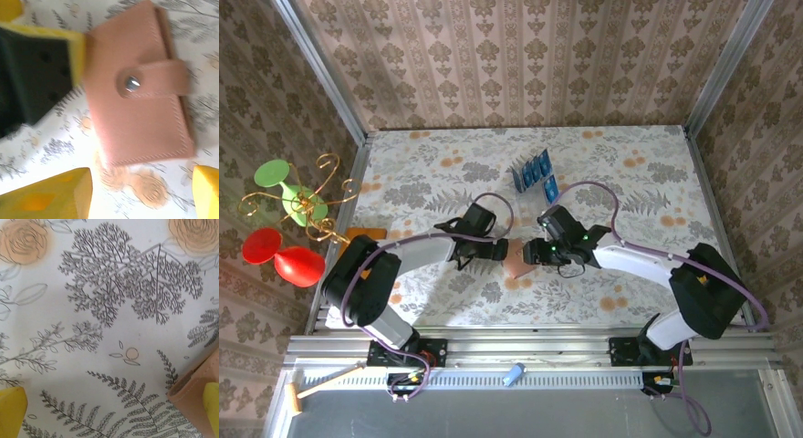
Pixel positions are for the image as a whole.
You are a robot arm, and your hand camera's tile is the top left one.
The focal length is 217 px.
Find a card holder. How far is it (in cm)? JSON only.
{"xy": [138, 123], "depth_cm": 14.6}
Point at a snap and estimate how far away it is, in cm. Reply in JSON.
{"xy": [130, 83], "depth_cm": 14.2}
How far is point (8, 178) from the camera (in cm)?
26.2
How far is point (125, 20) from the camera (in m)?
0.15
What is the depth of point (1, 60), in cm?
10.5
